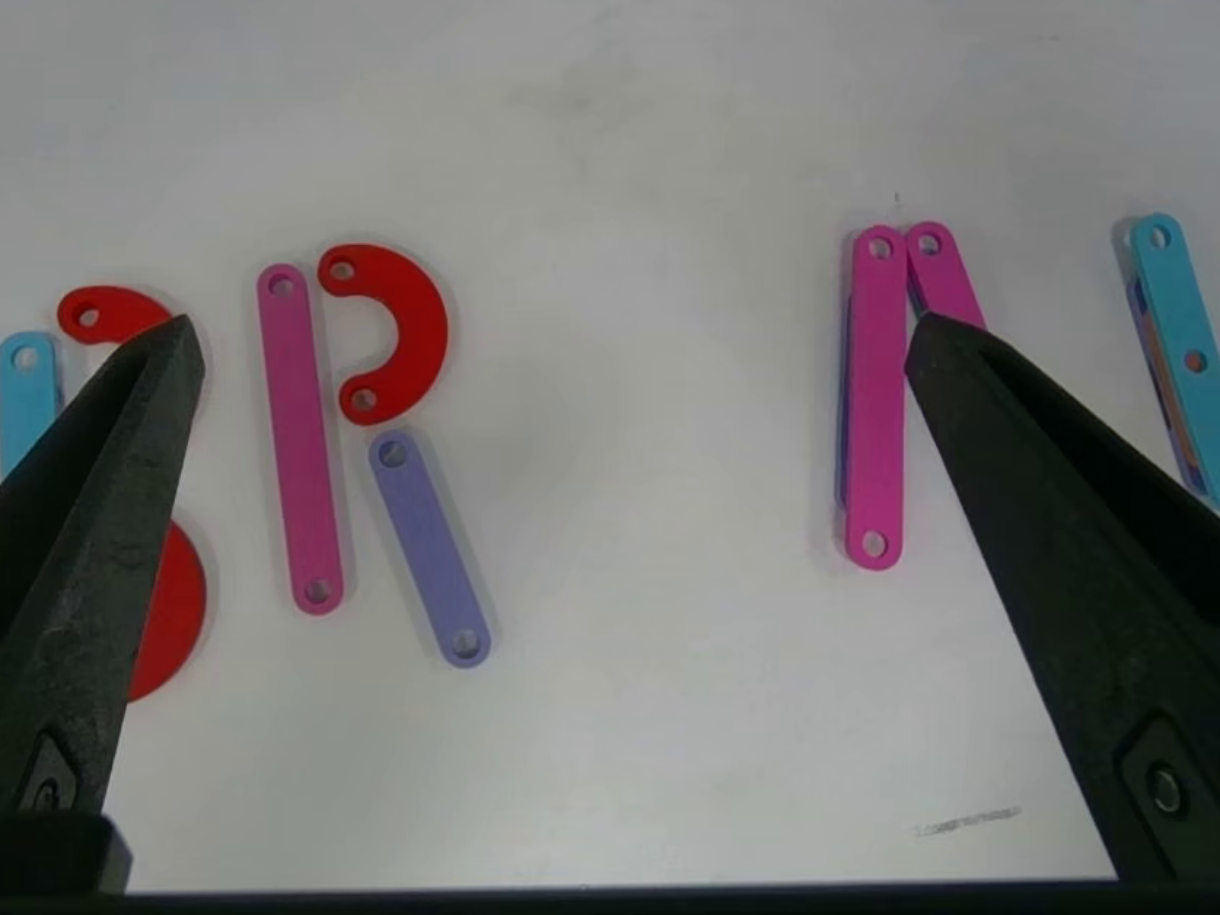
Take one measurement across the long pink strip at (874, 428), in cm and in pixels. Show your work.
Actual size: about 13.1 cm
Edge pixels: (872, 569), (878, 226)
Apparent size = sqrt((878 - 872)^2 + (569 - 226)^2) = 343 px
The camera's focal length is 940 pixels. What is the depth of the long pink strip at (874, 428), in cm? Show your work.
Distance from the camera = focal length * actual size / apparent size = 940 * 13.1 / 343 = 35.9 cm
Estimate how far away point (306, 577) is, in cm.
32.9
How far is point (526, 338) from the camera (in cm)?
35.7
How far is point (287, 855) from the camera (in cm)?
31.3
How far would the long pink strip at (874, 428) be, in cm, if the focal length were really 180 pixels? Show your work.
Distance from the camera = focal length * actual size / apparent size = 180 * 13.1 / 343 = 6.9 cm
